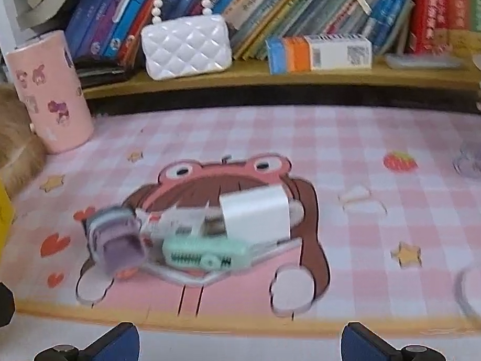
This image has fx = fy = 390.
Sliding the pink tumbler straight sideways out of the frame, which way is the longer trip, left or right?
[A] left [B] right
[B]
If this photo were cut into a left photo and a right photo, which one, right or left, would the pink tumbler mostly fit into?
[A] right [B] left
[B]
